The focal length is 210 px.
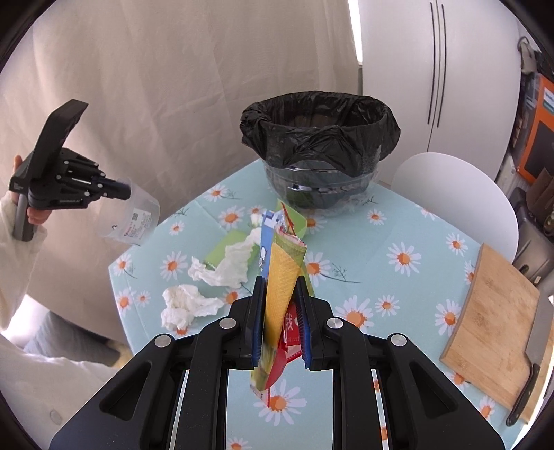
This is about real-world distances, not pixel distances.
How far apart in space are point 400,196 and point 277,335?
0.427 m

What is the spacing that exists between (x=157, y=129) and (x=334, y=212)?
1.777ft

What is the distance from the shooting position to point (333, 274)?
314mm

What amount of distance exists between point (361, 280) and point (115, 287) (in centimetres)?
48.5

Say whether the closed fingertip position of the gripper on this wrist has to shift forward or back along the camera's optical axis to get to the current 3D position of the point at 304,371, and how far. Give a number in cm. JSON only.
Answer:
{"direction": "forward", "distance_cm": 9.8}

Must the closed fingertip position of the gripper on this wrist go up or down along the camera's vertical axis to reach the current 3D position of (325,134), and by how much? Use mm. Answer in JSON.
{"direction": "up", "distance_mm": 159}

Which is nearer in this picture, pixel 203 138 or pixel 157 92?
pixel 157 92

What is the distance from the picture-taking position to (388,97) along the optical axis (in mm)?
986

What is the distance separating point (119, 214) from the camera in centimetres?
22.0

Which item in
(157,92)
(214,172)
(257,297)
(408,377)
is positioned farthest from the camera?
(214,172)

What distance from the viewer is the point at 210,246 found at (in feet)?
1.277

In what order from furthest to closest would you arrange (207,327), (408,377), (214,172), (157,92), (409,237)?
(214,172)
(157,92)
(409,237)
(207,327)
(408,377)

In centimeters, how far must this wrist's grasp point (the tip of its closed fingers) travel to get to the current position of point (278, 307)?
4.2

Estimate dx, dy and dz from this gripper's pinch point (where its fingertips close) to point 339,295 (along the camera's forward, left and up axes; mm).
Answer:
(161, -91, -58)

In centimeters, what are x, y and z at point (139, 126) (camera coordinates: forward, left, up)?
(45.9, 38.9, 29.5)

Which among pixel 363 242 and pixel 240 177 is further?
pixel 240 177

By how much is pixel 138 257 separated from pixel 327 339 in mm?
463

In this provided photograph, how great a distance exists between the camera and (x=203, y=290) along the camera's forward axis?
32.8cm

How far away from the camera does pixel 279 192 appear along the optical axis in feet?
1.252

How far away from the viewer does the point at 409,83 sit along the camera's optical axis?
821 mm

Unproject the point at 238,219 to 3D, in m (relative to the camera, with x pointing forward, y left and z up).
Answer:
(0.425, 0.077, 0.022)

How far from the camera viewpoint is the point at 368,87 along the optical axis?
1.035 meters

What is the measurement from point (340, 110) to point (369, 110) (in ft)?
0.255

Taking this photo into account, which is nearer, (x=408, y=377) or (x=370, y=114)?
(x=408, y=377)

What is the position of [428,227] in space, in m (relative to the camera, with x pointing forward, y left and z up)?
(0.335, -0.292, 0.005)

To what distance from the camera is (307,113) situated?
42.9 cm

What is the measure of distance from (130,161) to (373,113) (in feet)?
2.077
